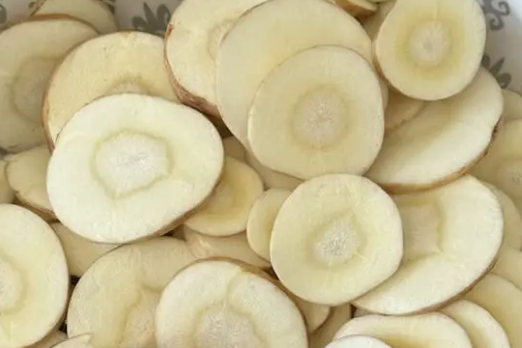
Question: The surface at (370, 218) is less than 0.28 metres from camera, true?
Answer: Nope

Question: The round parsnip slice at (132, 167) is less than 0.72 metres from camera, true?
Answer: Yep

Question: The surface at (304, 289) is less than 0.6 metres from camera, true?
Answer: Yep

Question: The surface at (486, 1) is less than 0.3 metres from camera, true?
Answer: Nope

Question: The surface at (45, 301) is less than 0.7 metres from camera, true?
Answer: Yep

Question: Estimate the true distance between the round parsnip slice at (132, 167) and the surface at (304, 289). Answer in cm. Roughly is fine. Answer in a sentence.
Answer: The distance separating the round parsnip slice at (132, 167) and the surface at (304, 289) is roughly 6 centimetres.

